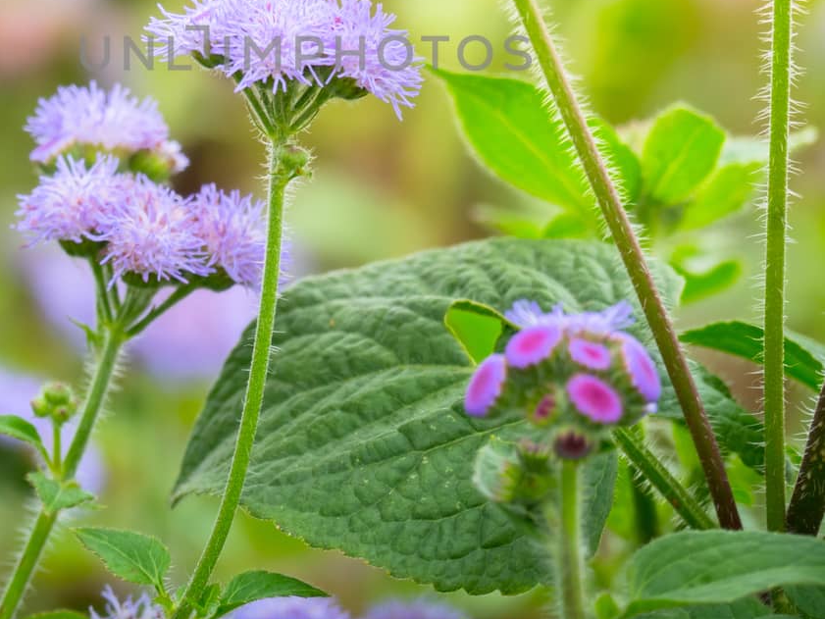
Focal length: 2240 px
The segment joining the fluffy purple flower head at (293, 37) and the green leaf at (397, 414) has a length of 3.7 centimeters.
The depth at the green stem at (777, 134) is 20.1 centimeters.
The green stem at (777, 134) lies at a distance from the lavender flower cluster at (131, 194) of about 5.9 centimeters.
The z-distance from the camera to the lavender flower cluster at (131, 194) is 20.8 centimeters.
In camera coordinates, the green leaf at (397, 414) has a depth of 20.4 centimeters.
The point at (561, 392) and the point at (410, 476) are 2.6 centimeters apart.
From the lens, the point at (270, 466) is about 20.1 centimeters away.
